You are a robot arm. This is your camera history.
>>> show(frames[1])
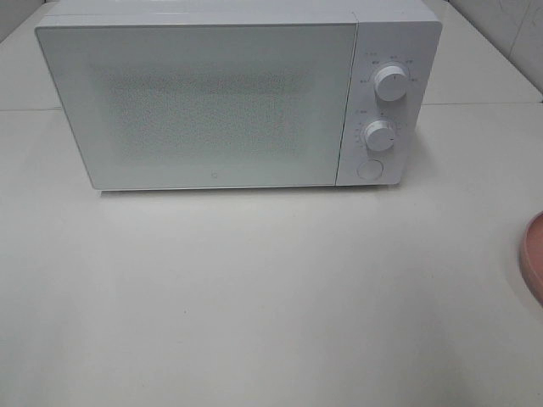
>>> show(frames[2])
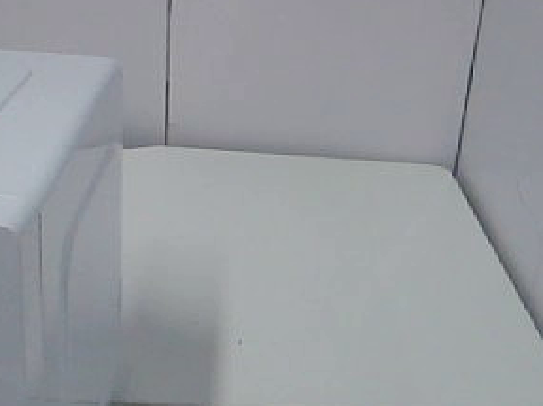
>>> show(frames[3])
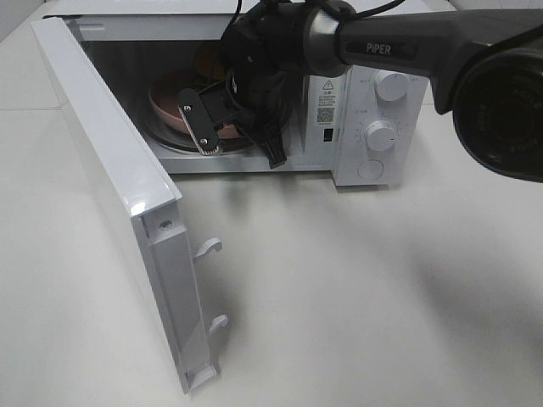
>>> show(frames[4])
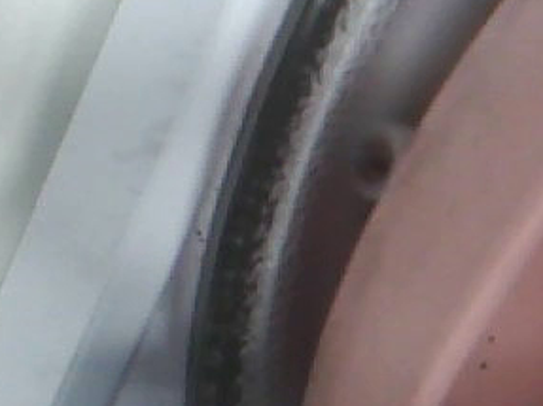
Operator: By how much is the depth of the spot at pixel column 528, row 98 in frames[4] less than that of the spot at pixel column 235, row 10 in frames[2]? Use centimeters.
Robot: 100.0 centimeters
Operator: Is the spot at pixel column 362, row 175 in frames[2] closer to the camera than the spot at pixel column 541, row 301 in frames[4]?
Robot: no
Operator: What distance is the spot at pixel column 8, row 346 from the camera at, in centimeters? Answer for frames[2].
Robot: ~39.7 centimeters
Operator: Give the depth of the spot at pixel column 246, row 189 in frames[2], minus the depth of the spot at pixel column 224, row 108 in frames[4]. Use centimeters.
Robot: 96.5 centimeters
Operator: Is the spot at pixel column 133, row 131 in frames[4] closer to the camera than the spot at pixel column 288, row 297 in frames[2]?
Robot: yes
